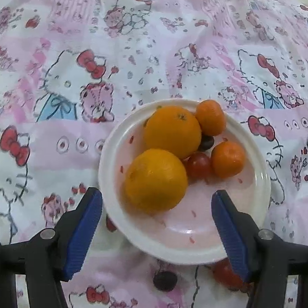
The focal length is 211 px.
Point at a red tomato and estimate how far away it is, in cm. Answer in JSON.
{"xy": [198, 165], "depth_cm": 23.0}
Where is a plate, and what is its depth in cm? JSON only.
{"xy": [261, 193], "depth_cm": 22.4}
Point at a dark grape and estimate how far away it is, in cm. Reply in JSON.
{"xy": [206, 142], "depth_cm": 25.5}
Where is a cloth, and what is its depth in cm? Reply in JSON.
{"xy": [189, 32], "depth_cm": 35.5}
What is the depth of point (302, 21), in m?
0.514
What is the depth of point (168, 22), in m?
0.361
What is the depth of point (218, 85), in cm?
30.9
